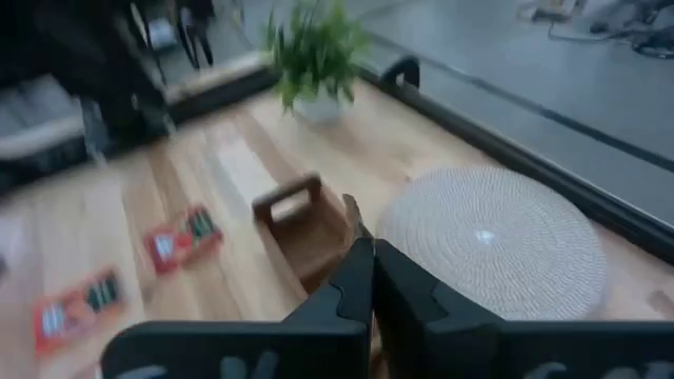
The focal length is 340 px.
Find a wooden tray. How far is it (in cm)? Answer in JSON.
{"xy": [310, 235], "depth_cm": 34.9}
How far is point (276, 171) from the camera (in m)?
0.442
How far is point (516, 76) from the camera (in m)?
2.146
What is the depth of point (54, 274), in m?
0.363
